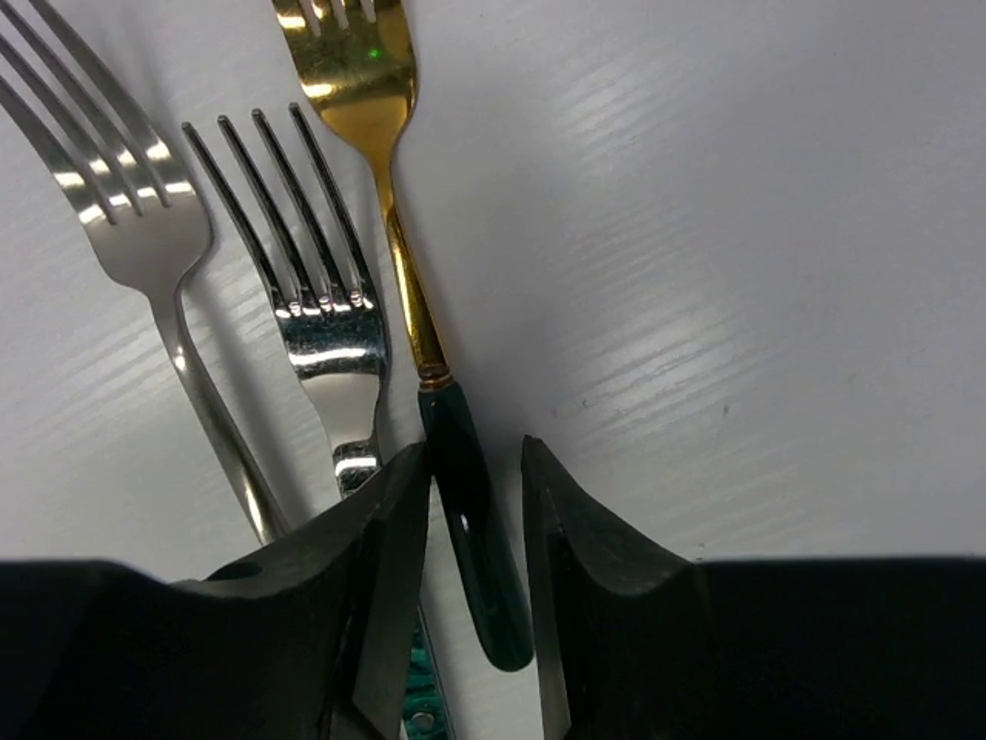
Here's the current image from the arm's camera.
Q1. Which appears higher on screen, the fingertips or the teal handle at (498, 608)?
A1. the fingertips

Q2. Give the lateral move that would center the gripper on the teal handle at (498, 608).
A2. 6 millimeters to the right

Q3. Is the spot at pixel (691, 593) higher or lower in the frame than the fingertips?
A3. lower

